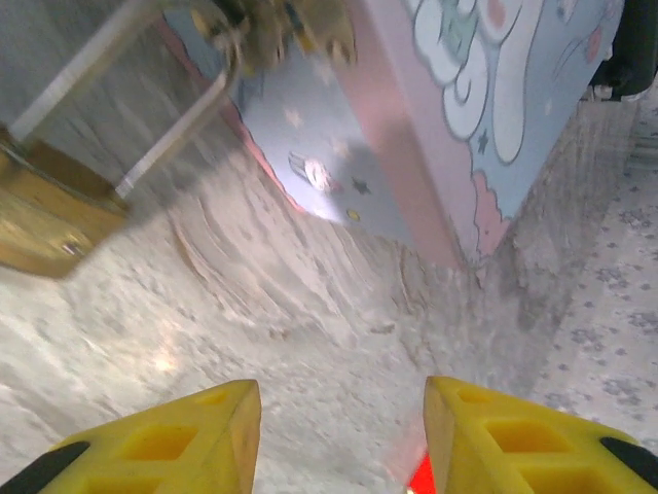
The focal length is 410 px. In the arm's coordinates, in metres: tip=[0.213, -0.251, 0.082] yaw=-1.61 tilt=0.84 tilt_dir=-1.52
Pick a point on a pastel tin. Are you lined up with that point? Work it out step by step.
Pastel tin: at (463, 113)
Spot straight below the gripper: (187, 300)
Gap right in the picture ≈ 0.034 m
Gap up in the picture ≈ 0.061 m
Picture right, in the arm's axes = (cos(yaw), sin(yaw)) = (cos(-1.61), sin(-1.61)) = (-0.039, -0.999)
Picture up, in the arm's axes = (-sin(yaw), cos(yaw)) = (0.999, -0.039)
Move = gap right × picture right + gap up × picture up = 0.034 × (-0.039, -0.999) + 0.061 × (0.999, -0.039) = (0.060, -0.036) m
Target = tip + move = (0.213, -0.251) + (0.060, -0.036) = (0.273, -0.287) m
Length of the move = √(0.060² + (-0.036)²) = 0.070 m
Lined up (within 0.02 m)? 0.070 ≥ 0.02, so no
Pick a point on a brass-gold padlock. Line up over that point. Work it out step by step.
Brass-gold padlock: at (45, 220)
Spot straight below the gripper: (187, 300)
Gap right in the picture ≈ -0.037 m
Gap up in the picture ≈ 0.042 m
Picture right, in the arm's axes = (cos(yaw), sin(yaw)) = (cos(-1.61), sin(-1.61)) = (-0.039, -0.999)
Picture up, in the arm's axes = (-sin(yaw), cos(yaw)) = (0.999, -0.039)
Move = gap right × picture right + gap up × picture up = -0.037 × (-0.039, -0.999) + 0.042 × (0.999, -0.039) = (0.043, 0.035) m
Target = tip + move = (0.213, -0.251) + (0.043, 0.035) = (0.256, -0.216) m
Length of the move = √(0.043² + 0.035²) = 0.055 m
Lined up to begin with (within 0.02 m)? 0.055 ≥ 0.02, so no
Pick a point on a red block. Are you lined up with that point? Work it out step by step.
Red block: at (419, 480)
Spot straight below the gripper: (187, 300)
Gap right in the picture ≈ 0.165 m
Gap up in the picture ≈ -0.233 m
Picture right, in the arm's axes = (cos(yaw), sin(yaw)) = (cos(-1.61), sin(-1.61)) = (-0.039, -0.999)
Picture up, in the arm's axes = (-sin(yaw), cos(yaw)) = (0.999, -0.039)
Move = gap right × picture right + gap up × picture up = 0.165 × (-0.039, -0.999) + (-0.233) × (0.999, -0.039) = (-0.239, -0.156) m
Target = tip + move = (0.213, -0.251) + (-0.239, -0.156) = (-0.026, -0.407) m
Length of the move = √((-0.239)² + (-0.156)²) = 0.285 m
Lined up (within 0.02 m)? 0.285 ≥ 0.02, so no
